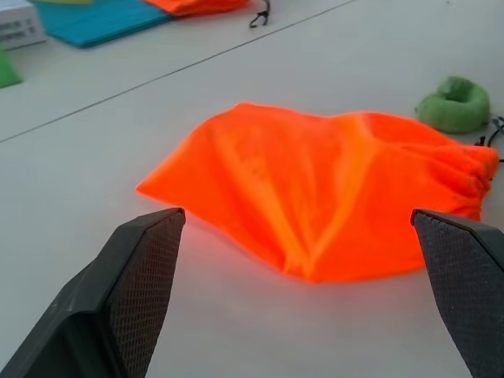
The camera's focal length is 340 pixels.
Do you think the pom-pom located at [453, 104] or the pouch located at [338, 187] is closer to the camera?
It looks like the pouch is nearer.
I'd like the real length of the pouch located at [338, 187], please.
Probably 188 millimetres.
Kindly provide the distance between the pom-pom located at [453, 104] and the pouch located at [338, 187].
It comes to 159 millimetres.
